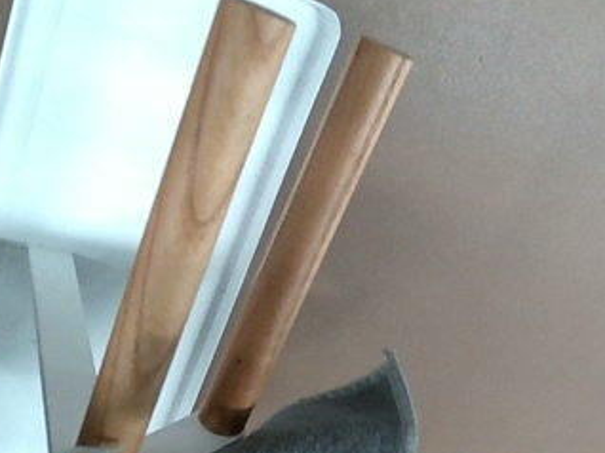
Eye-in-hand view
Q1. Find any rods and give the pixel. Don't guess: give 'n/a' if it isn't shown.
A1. (x=195, y=202)

